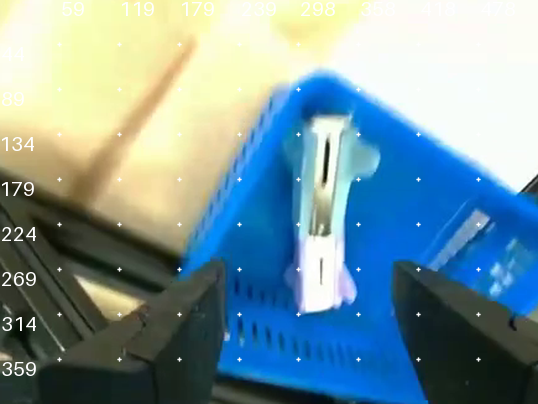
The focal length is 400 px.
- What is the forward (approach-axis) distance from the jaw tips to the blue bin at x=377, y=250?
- Estimated 10.0 cm.
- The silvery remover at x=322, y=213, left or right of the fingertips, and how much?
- Estimate: 1.1 cm right.
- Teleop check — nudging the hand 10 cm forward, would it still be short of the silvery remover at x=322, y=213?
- no
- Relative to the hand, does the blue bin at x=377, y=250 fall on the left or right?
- Right, I think.
